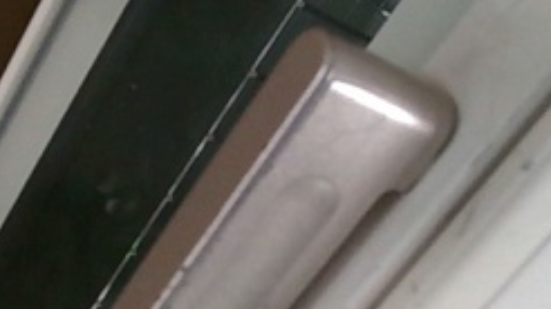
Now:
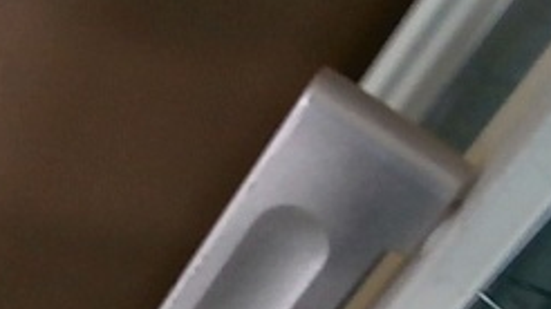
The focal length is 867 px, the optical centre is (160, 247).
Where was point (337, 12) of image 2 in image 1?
out of view
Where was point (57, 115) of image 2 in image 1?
out of view
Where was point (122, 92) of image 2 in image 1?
out of view
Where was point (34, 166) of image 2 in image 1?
out of view
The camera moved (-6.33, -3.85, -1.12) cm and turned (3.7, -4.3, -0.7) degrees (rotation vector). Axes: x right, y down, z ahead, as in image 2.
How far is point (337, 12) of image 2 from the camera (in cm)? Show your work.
Match in image 1: out of view, so can't triangulate
Depth ≈ 28.5 cm
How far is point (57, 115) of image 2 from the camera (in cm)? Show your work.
Match in image 1: out of view, so can't triangulate
Depth ≈ 27.8 cm
